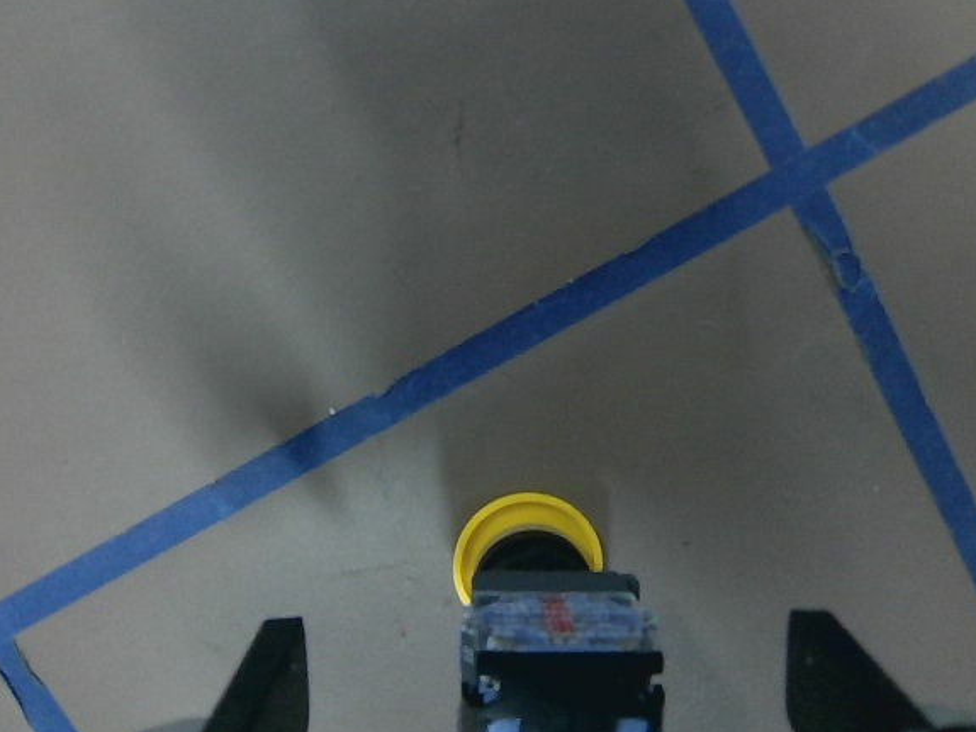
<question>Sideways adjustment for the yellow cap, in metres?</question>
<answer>0.003m left</answer>
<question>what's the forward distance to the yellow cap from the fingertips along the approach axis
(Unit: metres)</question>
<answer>0.043m</answer>
